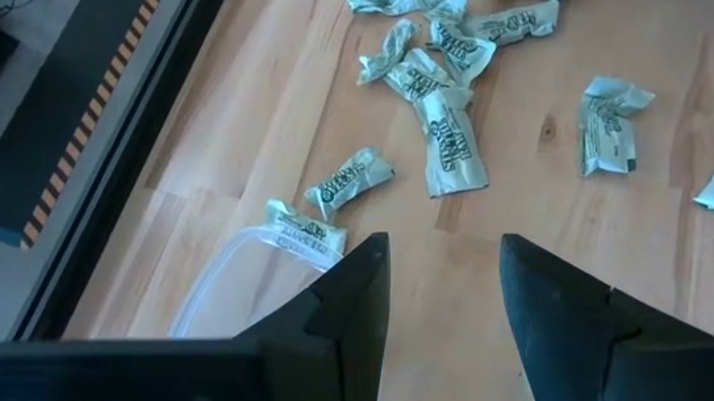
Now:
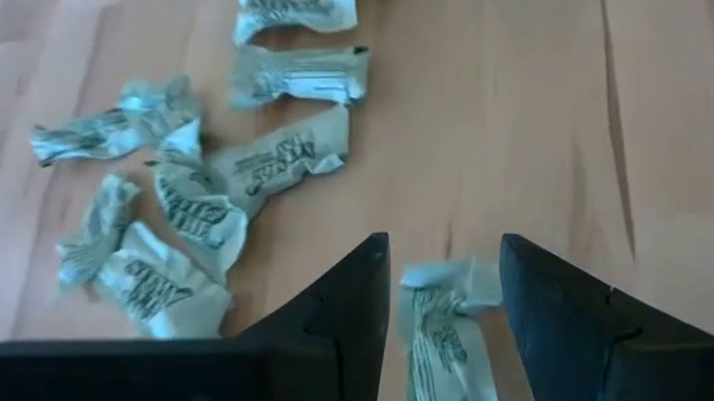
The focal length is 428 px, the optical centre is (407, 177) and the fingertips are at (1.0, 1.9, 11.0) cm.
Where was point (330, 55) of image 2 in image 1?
out of view
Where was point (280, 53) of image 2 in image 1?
out of view
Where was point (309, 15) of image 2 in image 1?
out of view
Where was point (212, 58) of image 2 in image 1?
out of view
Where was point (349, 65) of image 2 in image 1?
out of view
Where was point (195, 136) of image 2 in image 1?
[465, 1]
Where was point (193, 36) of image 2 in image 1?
out of view
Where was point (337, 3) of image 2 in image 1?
out of view
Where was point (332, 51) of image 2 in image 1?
out of view
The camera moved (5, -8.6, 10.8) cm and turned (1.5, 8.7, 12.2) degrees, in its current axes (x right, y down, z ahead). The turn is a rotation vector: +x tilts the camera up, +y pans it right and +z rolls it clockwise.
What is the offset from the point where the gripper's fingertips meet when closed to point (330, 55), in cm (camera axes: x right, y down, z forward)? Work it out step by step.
Same point in image 1: out of view, so can't triangulate
Estimated depth ≈ 16.0 cm
Right of the camera = (x - centre x) × depth / focal length = (330 - 407) × 16.0 / 428 = -2.9 cm
Down from the camera = (y - centre y) × depth / focal length = (55 - 177) × 16.0 / 428 = -4.6 cm
Offset = (right, down, depth) - fingertips = (-2.9, -4.6, 16.0) - (1.0, 1.9, 11.0) = (-3.9, -6.5, 5.0) cm
Between the fingers? no
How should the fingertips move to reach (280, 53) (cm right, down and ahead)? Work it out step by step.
Same point in image 1: out of view, so can't triangulate
Estimated depth ≈ 16.7 cm
Right of the camera = (x - centre x) × depth / focal length = (280 - 407) × 16.7 / 428 = -5.0 cm
Down from the camera = (y - centre y) × depth / focal length = (53 - 177) × 16.7 / 428 = -4.8 cm
Offset = (right, down, depth) - fingertips = (-5.0, -4.8, 16.7) - (1.0, 1.9, 11.0) = (-6.0, -6.7, 5.7) cm
Between the fingers? no
